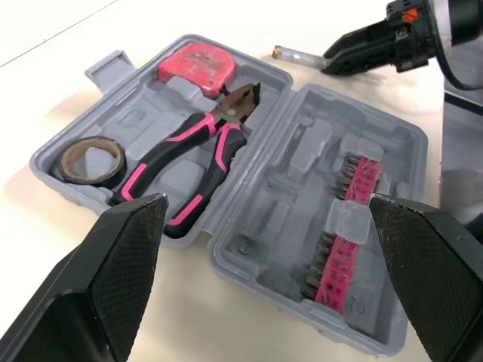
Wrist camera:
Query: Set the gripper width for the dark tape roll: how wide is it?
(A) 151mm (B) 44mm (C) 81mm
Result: B
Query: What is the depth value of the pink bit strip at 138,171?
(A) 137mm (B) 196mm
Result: B
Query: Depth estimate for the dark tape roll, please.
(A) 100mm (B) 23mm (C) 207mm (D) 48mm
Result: C
